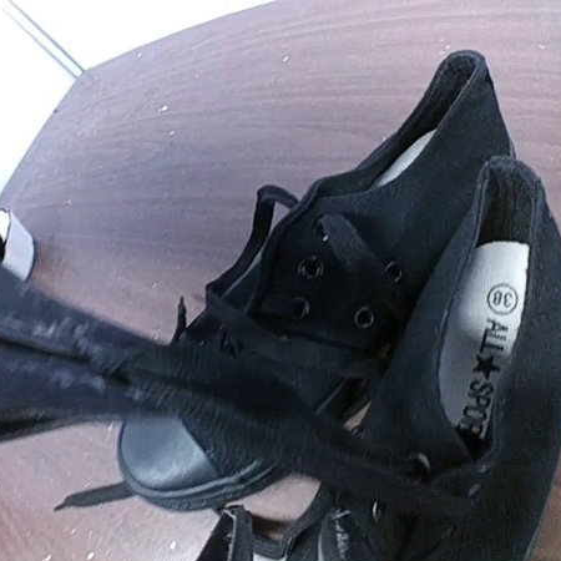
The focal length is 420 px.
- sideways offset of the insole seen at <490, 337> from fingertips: right by 81 millimeters
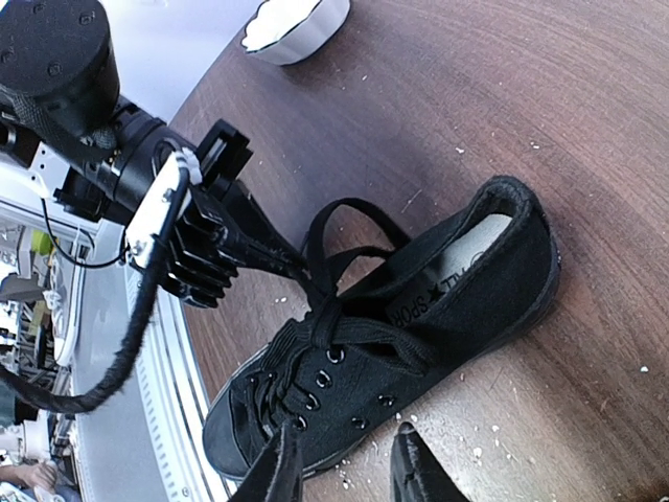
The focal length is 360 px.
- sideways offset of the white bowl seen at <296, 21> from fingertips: left by 45 millimeters
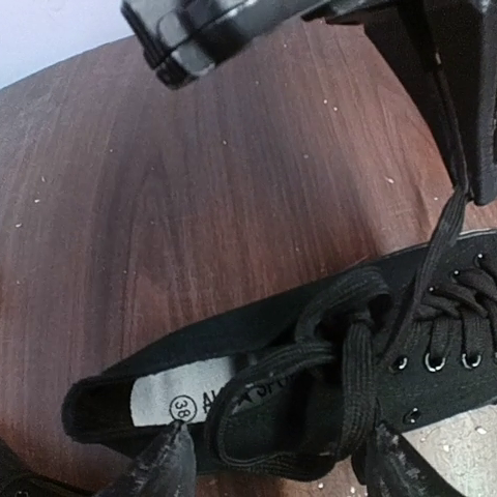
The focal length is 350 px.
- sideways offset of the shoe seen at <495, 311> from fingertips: right by 88 millimeters
